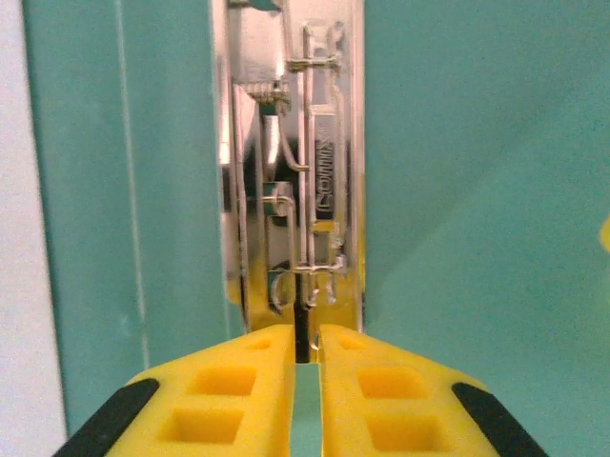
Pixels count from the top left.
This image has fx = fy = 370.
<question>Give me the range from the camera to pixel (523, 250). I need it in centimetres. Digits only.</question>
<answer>10.0</answer>
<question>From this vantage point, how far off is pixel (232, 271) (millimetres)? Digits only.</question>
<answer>84</answer>
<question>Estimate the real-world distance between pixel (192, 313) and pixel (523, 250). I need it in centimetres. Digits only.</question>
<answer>8.9</answer>
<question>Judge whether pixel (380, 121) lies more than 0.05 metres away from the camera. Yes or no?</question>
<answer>Yes.</answer>
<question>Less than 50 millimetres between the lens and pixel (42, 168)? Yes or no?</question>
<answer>No.</answer>
